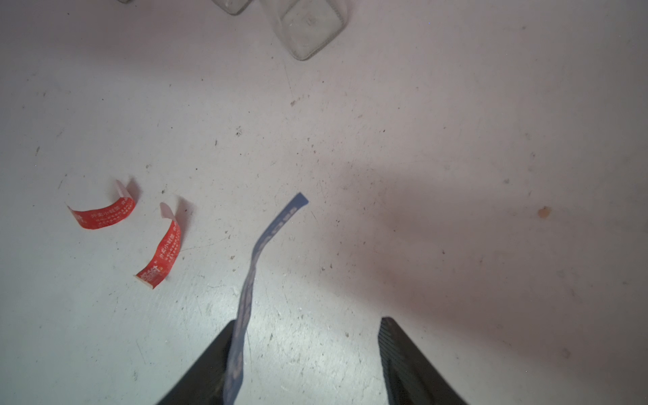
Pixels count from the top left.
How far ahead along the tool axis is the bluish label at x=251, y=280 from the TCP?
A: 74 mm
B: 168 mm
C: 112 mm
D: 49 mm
A

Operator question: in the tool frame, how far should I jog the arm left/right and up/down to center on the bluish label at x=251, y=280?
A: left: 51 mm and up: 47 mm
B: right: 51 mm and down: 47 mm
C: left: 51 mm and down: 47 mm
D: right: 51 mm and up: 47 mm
C

